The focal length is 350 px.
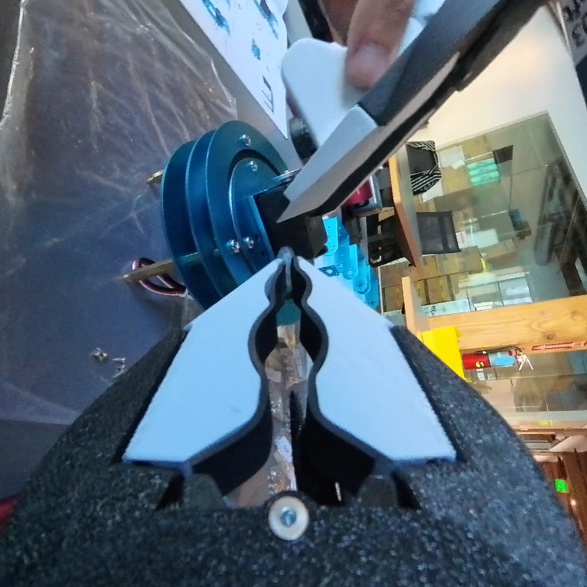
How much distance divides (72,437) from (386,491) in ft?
0.195

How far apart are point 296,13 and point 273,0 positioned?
152mm

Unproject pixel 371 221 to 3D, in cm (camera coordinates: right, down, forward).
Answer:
(51.7, -48.1, 230.5)

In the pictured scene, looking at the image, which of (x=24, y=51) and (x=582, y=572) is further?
(x=24, y=51)

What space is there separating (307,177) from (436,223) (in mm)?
2784

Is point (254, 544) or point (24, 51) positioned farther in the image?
point (24, 51)

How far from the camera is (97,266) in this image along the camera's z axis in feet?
0.596

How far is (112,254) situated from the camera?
19.1 centimetres

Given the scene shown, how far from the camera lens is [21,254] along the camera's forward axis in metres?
0.150

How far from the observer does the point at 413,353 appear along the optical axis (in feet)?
0.284

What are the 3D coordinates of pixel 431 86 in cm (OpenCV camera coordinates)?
(5.8, -8.8, 14.7)

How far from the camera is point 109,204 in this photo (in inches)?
7.68

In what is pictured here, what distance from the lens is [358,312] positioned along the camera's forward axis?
0.333 feet

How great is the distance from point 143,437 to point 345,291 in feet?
0.229

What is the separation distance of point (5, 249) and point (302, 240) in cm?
13.3

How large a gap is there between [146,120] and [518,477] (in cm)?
26.7

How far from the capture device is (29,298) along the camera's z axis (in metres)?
0.150

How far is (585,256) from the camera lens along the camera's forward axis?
13.183 ft

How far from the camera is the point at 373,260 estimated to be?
8.523ft

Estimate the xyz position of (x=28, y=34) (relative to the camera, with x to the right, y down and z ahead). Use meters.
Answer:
(-0.131, -0.128, 0.172)
